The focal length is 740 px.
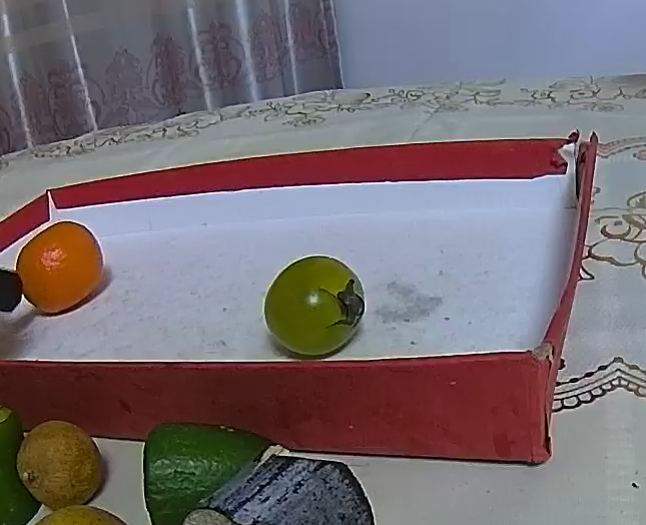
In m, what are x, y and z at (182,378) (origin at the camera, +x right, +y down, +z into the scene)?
(-0.041, 0.032, 0.213)

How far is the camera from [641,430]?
19.5 centimetres

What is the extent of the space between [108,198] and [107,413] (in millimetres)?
228

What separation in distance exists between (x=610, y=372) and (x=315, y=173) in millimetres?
204

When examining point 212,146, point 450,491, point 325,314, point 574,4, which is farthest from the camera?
point 574,4

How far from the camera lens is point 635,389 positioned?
0.700 feet

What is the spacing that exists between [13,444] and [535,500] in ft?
0.512

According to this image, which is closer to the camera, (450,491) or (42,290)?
(450,491)

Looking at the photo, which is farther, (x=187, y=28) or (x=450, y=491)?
(x=187, y=28)

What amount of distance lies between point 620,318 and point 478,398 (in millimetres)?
96

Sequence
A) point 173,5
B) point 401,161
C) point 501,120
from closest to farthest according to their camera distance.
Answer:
point 401,161 < point 501,120 < point 173,5

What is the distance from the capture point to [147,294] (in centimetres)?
34.5

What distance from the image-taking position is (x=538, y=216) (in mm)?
338

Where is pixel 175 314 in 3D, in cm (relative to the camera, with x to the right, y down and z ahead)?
(-6.4, 2.0, 32.1)

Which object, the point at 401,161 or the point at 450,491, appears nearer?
the point at 450,491

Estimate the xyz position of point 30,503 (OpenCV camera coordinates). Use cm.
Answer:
(-9.5, 7.0, 21.6)

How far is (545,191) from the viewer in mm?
343

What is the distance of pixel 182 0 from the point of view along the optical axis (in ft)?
4.185

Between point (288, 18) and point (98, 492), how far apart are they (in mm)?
1332

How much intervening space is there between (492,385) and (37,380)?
5.83 inches

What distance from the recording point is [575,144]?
33.4 centimetres

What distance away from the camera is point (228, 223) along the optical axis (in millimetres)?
405

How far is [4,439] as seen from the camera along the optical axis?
0.698 ft
